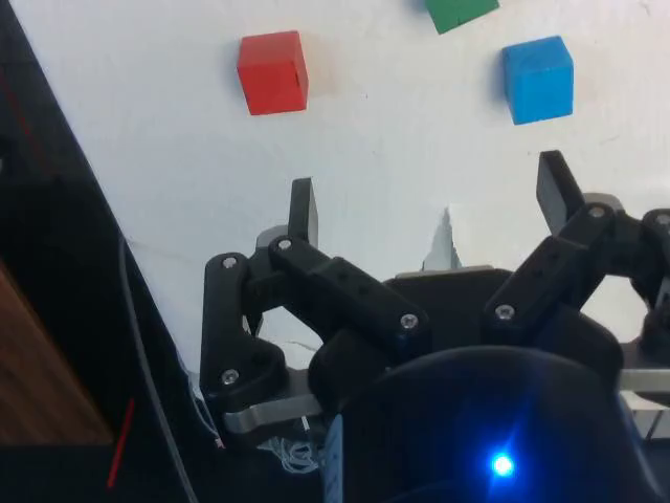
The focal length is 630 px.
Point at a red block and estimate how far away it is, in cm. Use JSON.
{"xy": [273, 71], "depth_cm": 53.0}
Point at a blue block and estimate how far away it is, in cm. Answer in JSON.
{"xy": [539, 80], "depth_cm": 52.7}
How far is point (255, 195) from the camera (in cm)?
69.3
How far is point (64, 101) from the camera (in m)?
0.62
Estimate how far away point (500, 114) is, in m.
0.61
